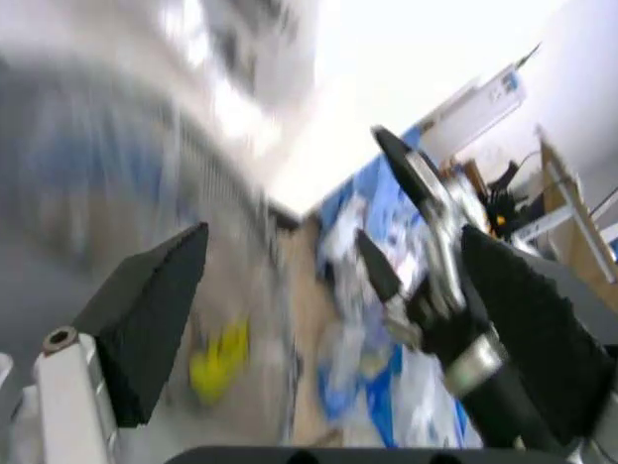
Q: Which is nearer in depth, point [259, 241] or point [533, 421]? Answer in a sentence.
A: Point [533, 421] is closer to the camera.
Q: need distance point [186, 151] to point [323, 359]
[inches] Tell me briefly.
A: Close to 22 inches.
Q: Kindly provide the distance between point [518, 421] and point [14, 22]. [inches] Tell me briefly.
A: Somewhere around 22 inches.
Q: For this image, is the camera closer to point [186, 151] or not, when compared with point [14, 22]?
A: Yes.
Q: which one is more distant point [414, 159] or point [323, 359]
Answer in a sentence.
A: The more distant is point [323, 359].
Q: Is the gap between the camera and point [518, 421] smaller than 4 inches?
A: No.
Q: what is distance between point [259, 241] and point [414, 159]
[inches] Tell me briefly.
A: Looks like 5 inches.
